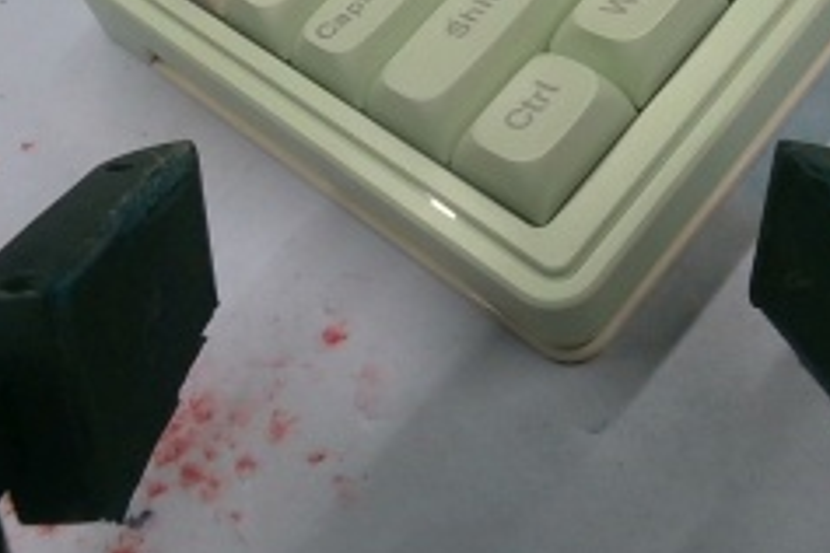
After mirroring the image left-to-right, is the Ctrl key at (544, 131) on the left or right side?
left

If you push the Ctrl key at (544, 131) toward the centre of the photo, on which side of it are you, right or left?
right

